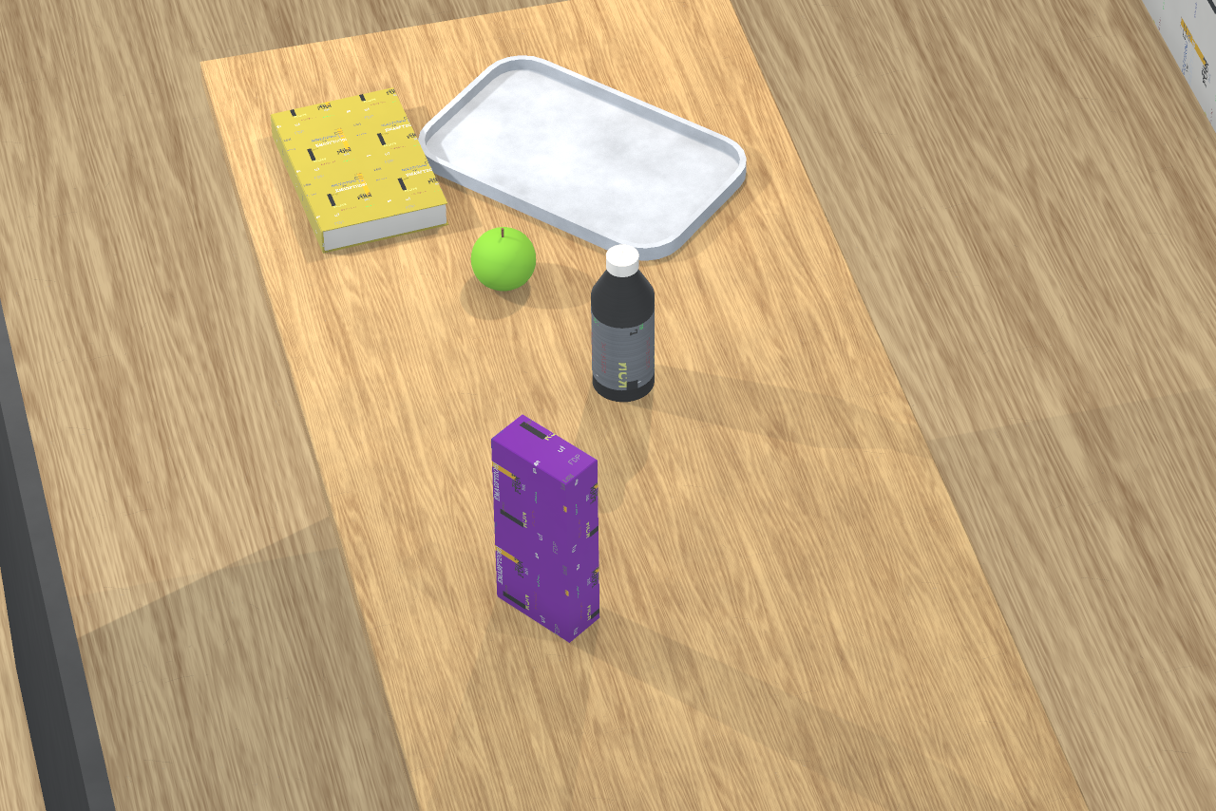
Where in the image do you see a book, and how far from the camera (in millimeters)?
[358, 170], 4122 millimeters

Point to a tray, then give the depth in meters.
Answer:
(583, 157), 4.172 meters

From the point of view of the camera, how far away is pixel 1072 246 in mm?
5339

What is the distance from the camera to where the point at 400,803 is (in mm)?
4683

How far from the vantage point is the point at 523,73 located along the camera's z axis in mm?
4266

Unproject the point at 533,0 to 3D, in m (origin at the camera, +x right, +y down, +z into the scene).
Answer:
(-0.100, -0.546, 5.706)

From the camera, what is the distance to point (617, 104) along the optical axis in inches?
166.51

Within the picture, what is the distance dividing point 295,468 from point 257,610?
234 millimetres

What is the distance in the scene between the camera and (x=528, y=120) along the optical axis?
13.825 feet

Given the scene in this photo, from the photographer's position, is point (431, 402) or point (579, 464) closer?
point (579, 464)

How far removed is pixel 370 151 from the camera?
4143 mm

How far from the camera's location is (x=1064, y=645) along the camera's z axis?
484.7 centimetres

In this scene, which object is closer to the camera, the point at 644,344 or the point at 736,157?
the point at 644,344

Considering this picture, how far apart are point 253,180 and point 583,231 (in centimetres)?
33.7

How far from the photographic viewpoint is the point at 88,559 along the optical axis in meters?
4.958

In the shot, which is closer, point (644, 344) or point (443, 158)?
point (644, 344)

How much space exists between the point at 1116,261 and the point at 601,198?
1.354m

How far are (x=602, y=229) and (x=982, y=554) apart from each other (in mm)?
1025

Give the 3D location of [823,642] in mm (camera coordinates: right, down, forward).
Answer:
(188, 207, 3705)
